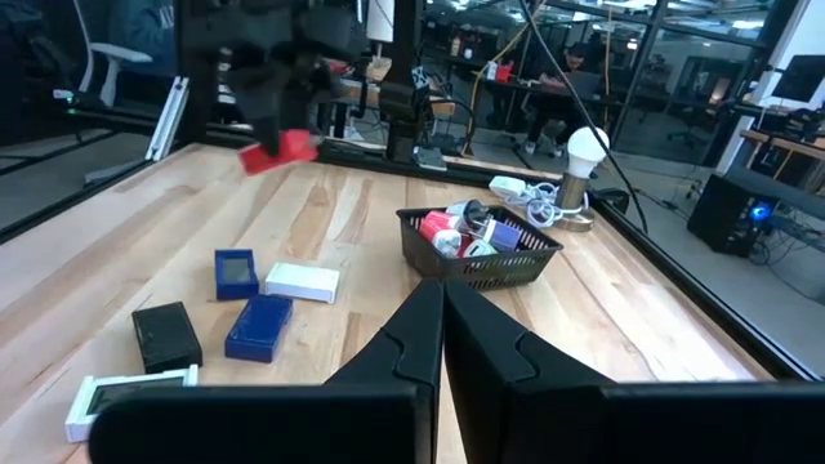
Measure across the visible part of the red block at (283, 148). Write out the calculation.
Actual size ≈ 6.6 cm
Endpoints: (241, 159), (311, 142)
Apparent size = sqrt((311 - 241)^2 + (159 - 142)^2) = 72 px
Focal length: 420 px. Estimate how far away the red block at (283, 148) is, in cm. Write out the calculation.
Depth = focal length * actual size / apparent size = 420 * 6.6 / 72 = 38.5 cm
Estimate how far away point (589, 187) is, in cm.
77.1
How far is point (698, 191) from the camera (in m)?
3.96
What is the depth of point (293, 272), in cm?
39.0
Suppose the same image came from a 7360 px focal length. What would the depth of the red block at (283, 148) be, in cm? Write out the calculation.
Depth = focal length * actual size / apparent size = 7360 * 6.6 / 72 = 674.7 cm
